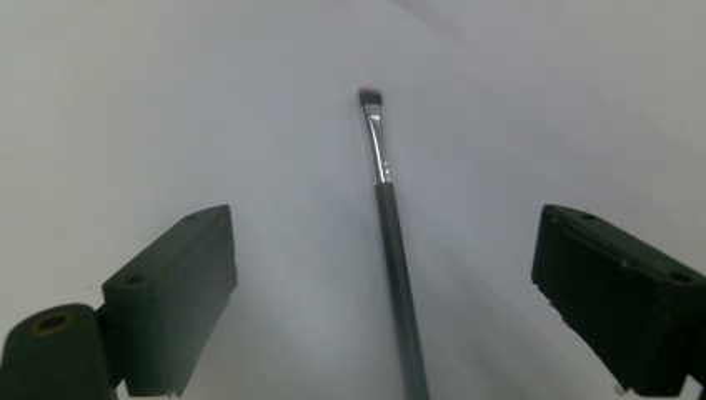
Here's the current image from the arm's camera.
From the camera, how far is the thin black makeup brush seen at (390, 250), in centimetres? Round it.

Close to 13 centimetres.

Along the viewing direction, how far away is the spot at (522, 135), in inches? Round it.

6 inches or so.

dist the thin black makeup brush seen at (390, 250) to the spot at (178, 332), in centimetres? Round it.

About 8 centimetres, straight-line.

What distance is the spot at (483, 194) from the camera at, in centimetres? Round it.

I'd say 14 centimetres.

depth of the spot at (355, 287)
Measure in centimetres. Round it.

The camera is 13 centimetres from the spot at (355, 287).

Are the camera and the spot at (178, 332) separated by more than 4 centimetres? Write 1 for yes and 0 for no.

1

